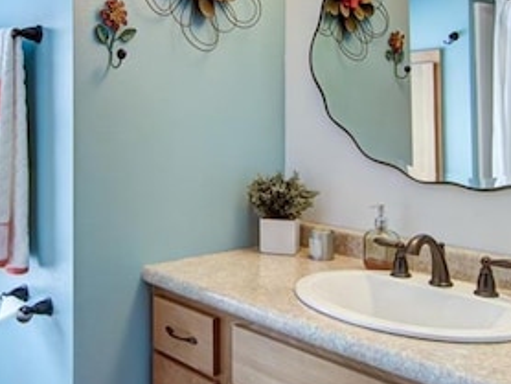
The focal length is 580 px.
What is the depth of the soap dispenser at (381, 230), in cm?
168.8
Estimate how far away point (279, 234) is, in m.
1.90
